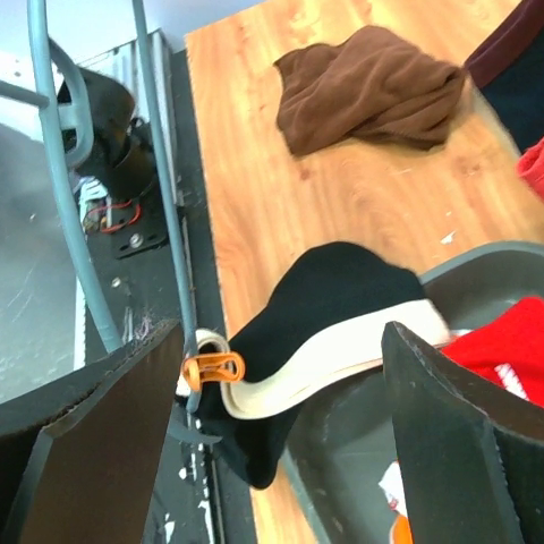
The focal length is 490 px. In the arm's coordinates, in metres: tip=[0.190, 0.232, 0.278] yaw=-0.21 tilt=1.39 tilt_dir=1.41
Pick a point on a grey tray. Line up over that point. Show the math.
Grey tray: at (340, 448)
Going straight down, the gripper lands at: (385, 460)
Offset right in the image: about -0.034 m
Offset up in the image: about 0.010 m
Image right, in the arm's axes = (cos(yaw), sin(yaw)) = (cos(-0.21), sin(-0.21)) = (0.978, -0.208)
Image up, in the arm's axes = (-sin(yaw), cos(yaw)) = (0.208, 0.978)
Move = offset right * image right + offset up * image up = -0.034 * (0.978, -0.208) + 0.010 * (0.208, 0.978) = (-0.031, 0.017) m
Target = tip + move = (0.190, 0.232) + (-0.031, 0.017) = (0.159, 0.249) m
Length of the move = sqrt((-0.031)^2 + 0.017^2) = 0.035 m
Already lined up (within 0.02 m)? 0.035 >= 0.02, so no
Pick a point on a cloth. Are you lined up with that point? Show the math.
Cloth: at (371, 91)
Going straight down, the gripper lands at: (385, 460)
Offset right in the image: about 0.019 m (as if seen from straight overhead; perspective puts the point's pixel left of the landing spot)
Offset up in the image: about 0.352 m
Image right, in the arm's axes = (cos(yaw), sin(yaw)) = (cos(-0.21), sin(-0.21)) = (0.978, -0.208)
Image up, in the arm's axes = (-sin(yaw), cos(yaw)) = (0.208, 0.978)
Move = offset right * image right + offset up * image up = 0.019 * (0.978, -0.208) + 0.352 * (0.208, 0.978) = (0.092, 0.340) m
Target = tip + move = (0.190, 0.232) + (0.092, 0.340) = (0.282, 0.572) m
Length of the move = sqrt(0.092^2 + 0.340^2) = 0.352 m
Lined up (within 0.02 m)? 0.352 >= 0.02, so no
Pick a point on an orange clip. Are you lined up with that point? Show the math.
Orange clip: at (211, 367)
Going straight down, the gripper lands at: (385, 460)
Offset right in the image: about -0.079 m
Offset up in the image: about 0.032 m
Image right, in the arm's axes = (cos(yaw), sin(yaw)) = (cos(-0.21), sin(-0.21)) = (0.978, -0.208)
Image up, in the arm's axes = (-sin(yaw), cos(yaw)) = (0.208, 0.978)
Move = offset right * image right + offset up * image up = -0.079 * (0.978, -0.208) + 0.032 * (0.208, 0.978) = (-0.071, 0.048) m
Target = tip + move = (0.190, 0.232) + (-0.071, 0.048) = (0.119, 0.280) m
Length of the move = sqrt((-0.071)^2 + 0.048^2) = 0.086 m
Lined up (within 0.02 m)? 0.086 >= 0.02, so no
